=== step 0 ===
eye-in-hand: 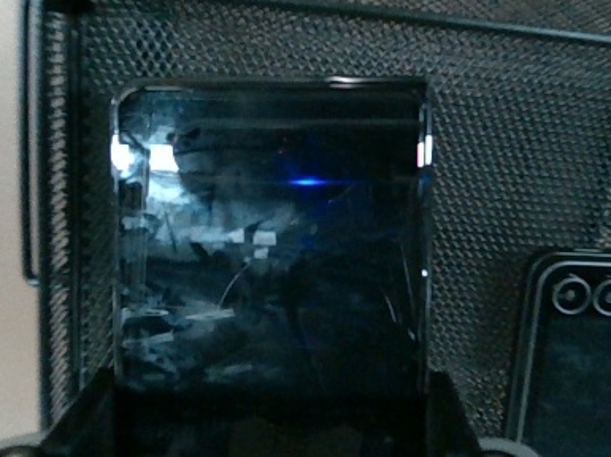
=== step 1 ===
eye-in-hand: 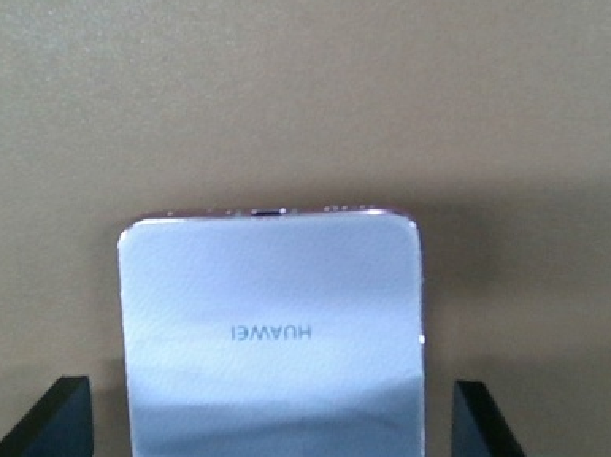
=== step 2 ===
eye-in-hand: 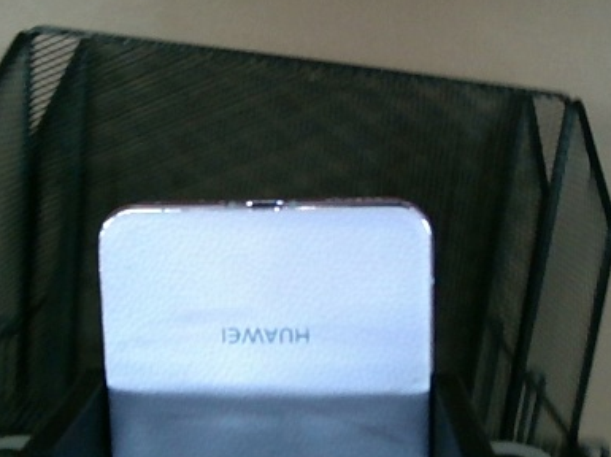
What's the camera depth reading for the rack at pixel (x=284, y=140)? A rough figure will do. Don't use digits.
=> Thirty-four centimetres
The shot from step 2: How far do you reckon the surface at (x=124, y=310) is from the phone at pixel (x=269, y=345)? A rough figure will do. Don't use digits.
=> Three centimetres
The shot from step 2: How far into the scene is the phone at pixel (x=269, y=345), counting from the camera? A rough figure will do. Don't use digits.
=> Fourteen centimetres
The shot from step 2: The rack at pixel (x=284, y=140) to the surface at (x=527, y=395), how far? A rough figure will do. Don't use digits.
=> Eighteen centimetres
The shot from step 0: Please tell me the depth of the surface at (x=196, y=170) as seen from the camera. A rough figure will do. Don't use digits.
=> Fourteen centimetres
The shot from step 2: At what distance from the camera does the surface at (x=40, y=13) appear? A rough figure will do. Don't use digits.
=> Thirty-two centimetres
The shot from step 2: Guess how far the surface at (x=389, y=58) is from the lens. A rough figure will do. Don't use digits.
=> Thirty-three centimetres
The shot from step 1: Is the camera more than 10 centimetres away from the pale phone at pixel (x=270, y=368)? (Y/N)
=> Y
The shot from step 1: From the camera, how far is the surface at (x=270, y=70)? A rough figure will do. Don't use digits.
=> Sixteen centimetres
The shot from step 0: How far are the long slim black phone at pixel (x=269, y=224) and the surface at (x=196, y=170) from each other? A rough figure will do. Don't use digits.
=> Two centimetres
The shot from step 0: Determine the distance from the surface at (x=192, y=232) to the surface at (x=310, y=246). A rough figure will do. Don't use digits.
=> Three centimetres
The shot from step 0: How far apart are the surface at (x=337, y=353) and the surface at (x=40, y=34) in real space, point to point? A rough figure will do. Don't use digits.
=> Eleven centimetres
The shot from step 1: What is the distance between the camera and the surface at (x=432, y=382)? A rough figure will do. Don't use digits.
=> Seventeen centimetres
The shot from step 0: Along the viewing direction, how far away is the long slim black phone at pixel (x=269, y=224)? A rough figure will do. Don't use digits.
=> Fifteen centimetres
